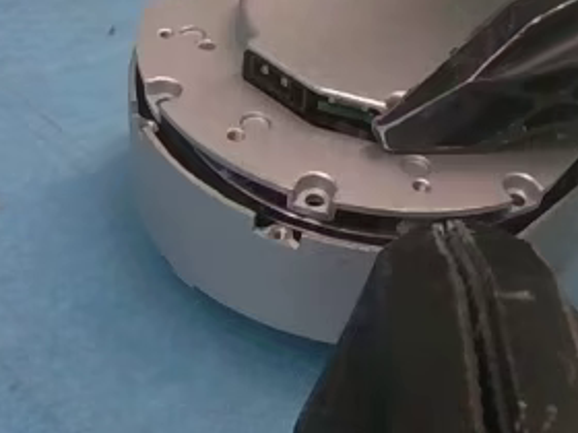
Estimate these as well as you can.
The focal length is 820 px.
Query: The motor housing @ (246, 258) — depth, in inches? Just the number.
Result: 5.3
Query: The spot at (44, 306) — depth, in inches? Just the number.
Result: 6.2
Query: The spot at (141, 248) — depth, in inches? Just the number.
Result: 6.7
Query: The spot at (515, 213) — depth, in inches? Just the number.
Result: 5.0
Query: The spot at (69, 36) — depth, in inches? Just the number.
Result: 9.0
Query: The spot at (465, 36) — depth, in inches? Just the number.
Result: 5.6
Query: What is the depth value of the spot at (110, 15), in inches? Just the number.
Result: 9.4
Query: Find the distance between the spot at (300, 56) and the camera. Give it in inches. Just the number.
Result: 5.4
